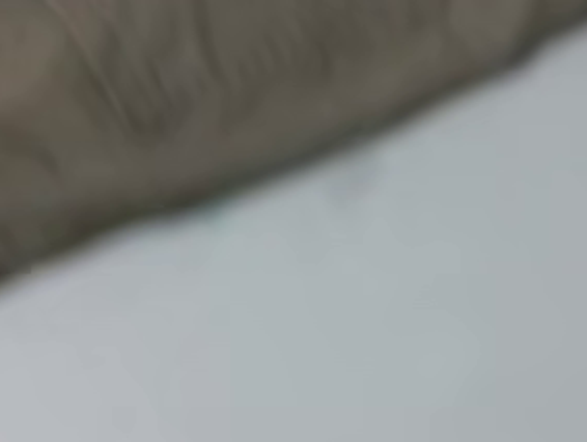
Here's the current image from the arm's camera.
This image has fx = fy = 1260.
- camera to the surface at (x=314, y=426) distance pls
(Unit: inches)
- ~17.9 in.
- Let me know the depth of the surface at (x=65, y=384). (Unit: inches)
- ~18.6 in.
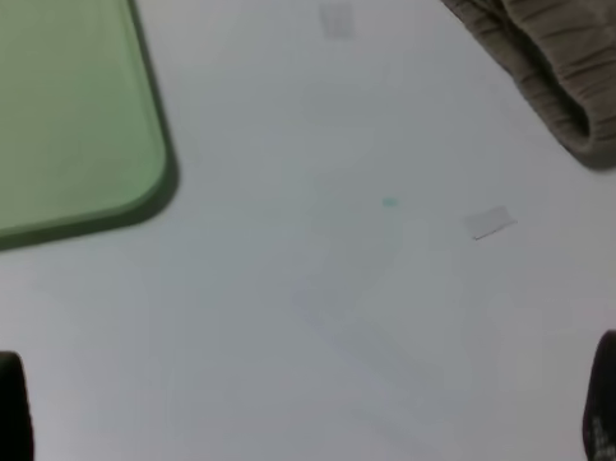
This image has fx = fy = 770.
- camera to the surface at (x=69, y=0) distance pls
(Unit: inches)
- ~16.0 in.
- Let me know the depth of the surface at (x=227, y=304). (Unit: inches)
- ~13.8 in.
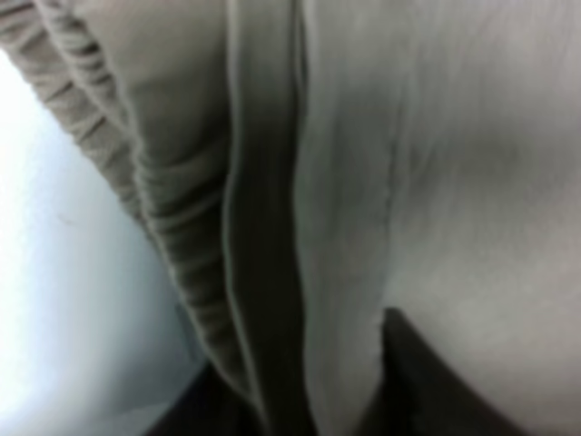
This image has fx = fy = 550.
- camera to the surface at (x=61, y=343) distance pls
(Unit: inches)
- ~5.2 in.
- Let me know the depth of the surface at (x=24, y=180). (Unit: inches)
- ~4.6 in.
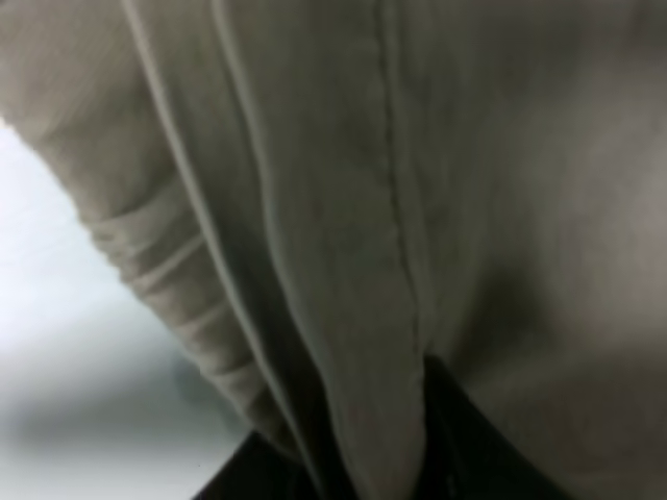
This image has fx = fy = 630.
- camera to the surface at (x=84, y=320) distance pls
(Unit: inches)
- ~5.9 in.
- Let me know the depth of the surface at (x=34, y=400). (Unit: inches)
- ~5.9 in.
